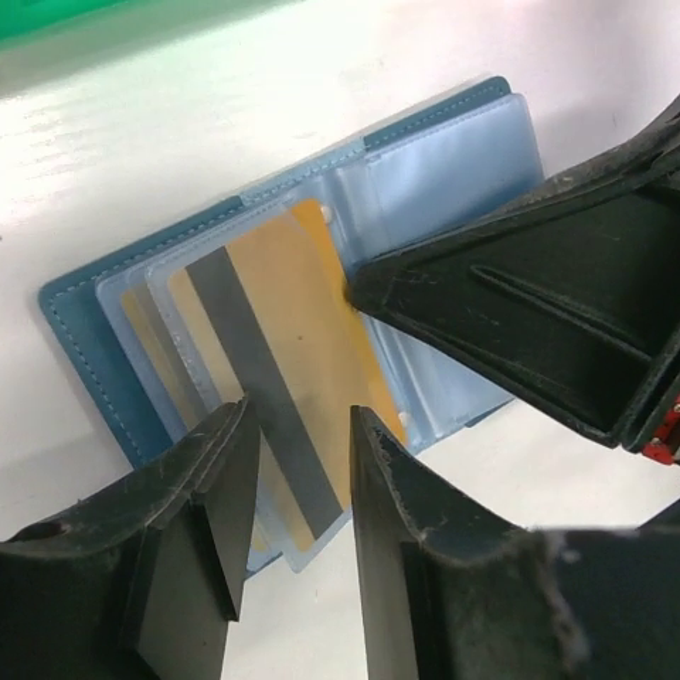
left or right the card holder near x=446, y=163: right
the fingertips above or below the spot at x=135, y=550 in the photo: above
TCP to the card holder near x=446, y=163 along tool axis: 8 centimeters
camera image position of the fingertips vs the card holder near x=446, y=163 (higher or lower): lower
